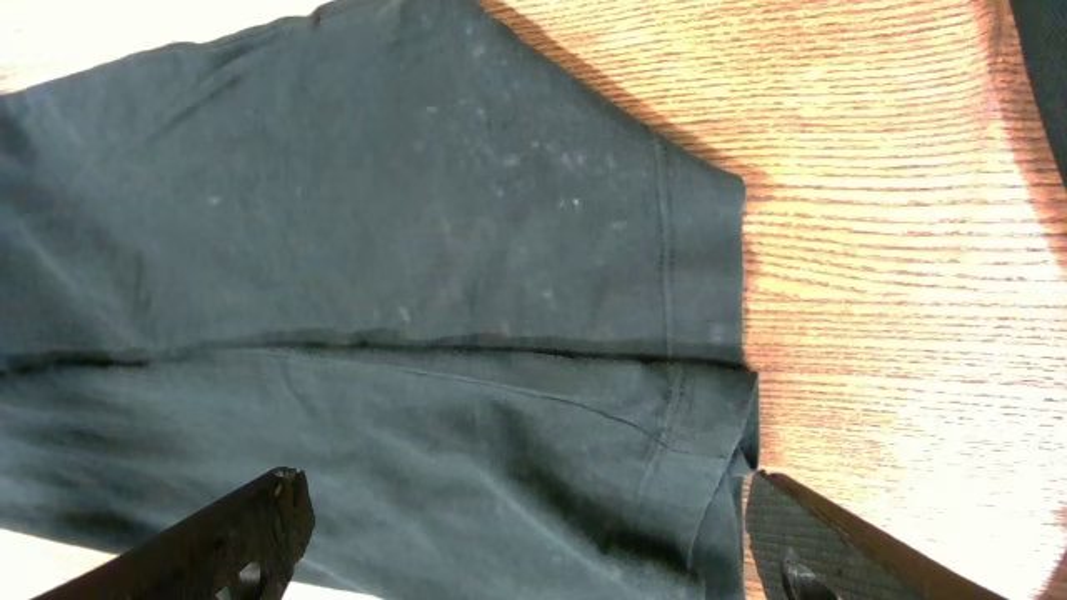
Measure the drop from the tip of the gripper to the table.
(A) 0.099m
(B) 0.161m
(A)
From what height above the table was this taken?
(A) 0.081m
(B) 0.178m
(B)
